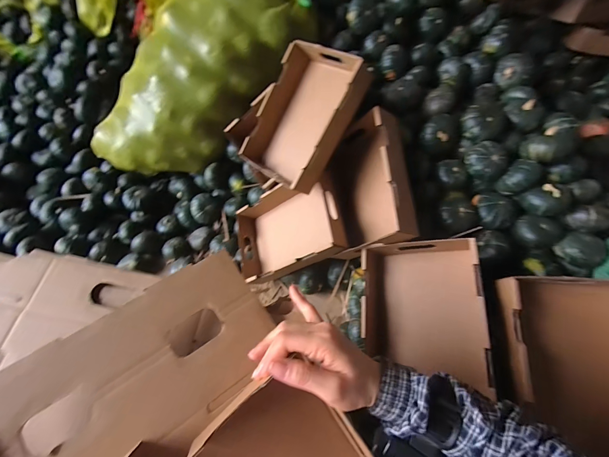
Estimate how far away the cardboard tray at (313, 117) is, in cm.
68.4
